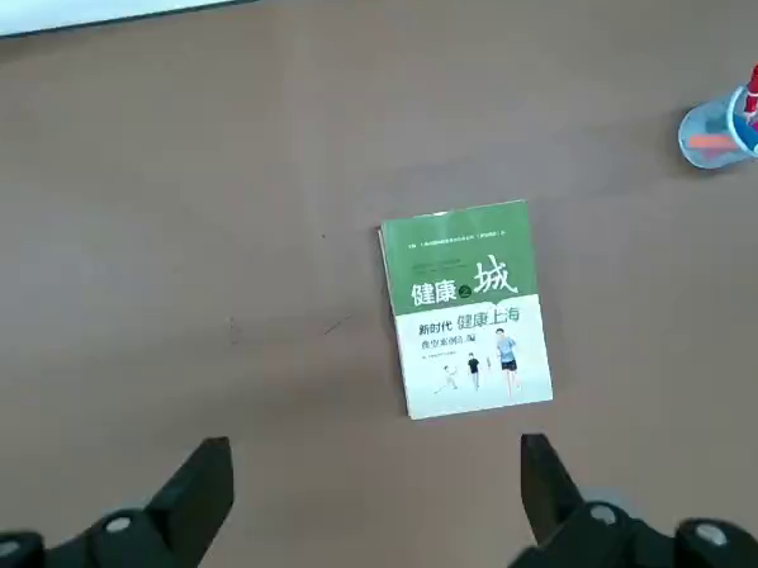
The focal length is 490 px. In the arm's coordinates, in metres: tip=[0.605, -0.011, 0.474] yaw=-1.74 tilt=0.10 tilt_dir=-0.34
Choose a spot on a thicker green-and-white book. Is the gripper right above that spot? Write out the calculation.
Thicker green-and-white book: at (467, 308)
Spot straight below the gripper: (395, 306)
Error right in the image: about 0.086 m
Error up in the image: about -0.004 m
Image right, in the arm's axes = (cos(yaw), sin(yaw)) = (cos(-1.74), sin(-1.74)) = (-0.168, -0.986)
Image up, in the arm's axes = (-sin(yaw), cos(yaw)) = (0.986, -0.168)
Move = error right * image right + error up * image up = 0.086 * (-0.168, -0.986) + (-0.004) * (0.986, -0.168) = (-0.018, -0.084) m
Target = tip + move = (0.605, -0.011) + (-0.018, -0.084) = (0.587, -0.095) m
Length of the move = sqrt((-0.018)^2 + (-0.084)^2) = 0.086 m
Lined up (within 0.02 m)? 0.086 >= 0.02, so no
